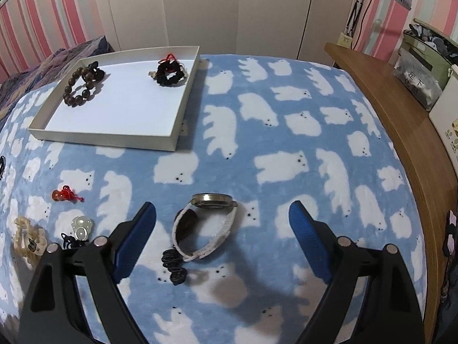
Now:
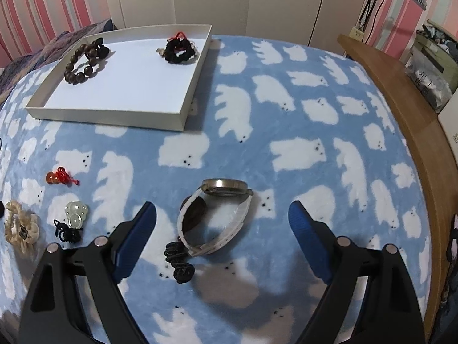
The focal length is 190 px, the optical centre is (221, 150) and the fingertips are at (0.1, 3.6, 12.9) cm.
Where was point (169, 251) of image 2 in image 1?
[166, 257]
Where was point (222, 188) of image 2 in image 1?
[209, 202]
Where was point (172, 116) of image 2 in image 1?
[164, 137]
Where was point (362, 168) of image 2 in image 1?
[346, 175]
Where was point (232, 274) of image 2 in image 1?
[222, 277]
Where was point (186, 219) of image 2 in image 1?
[179, 229]
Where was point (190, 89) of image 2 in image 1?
[180, 110]
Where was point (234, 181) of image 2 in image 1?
[220, 195]
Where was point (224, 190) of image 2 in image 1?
[211, 203]
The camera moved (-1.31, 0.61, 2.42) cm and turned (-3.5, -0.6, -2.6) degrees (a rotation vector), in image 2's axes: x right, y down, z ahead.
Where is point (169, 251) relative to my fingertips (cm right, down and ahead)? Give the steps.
Same point in image 1: (166, 257)
Lens distortion: too large to triangulate
Depth by eye ~ 15.2 cm
Right of the camera ~ -4.7 cm
Down from the camera ~ 9.3 cm
Offset = (right, down, depth) - fingertips = (-4.7, 9.3, 15.2) - (0.1, 3.6, 12.9) = (-4.8, 5.7, 2.3) cm
Would the fingertips close on that exact spot? no
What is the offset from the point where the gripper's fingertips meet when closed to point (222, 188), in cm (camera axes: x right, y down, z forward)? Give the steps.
Same point in image 1: (209, 202)
Lens distortion: small
Corrected for the turn = (209, 202) rotated by (3.5, 0.6, 2.6) degrees = (209, 189)
Shift in x = 209 - 222 = -13 px
Pixels from centre = 209 - 221 = -12 px
Depth = (focal length * move right - pixels from centre * move ahead) / shift = (190 * (-1.31) - (-12) * 2.42) / (-13) = (-248.9 - (-29.04)) / (-13) = -219.86 / (-13) = 16.9 cm
Right of the camera = (x - centre x) * depth / focal length = (222 - 221) * 16.9 / 190 = 0.1 cm
Down from the camera = (y - centre y) * depth / focal length = (188 - 150) * 16.9 / 190 = 3.4 cm
Offset = (right, down, depth) - fingertips = (0.1, 3.4, 16.9) - (0.1, 3.6, 12.9) = (0.0, -0.2, 4.0) cm
Would the fingertips close on that exact spot? no
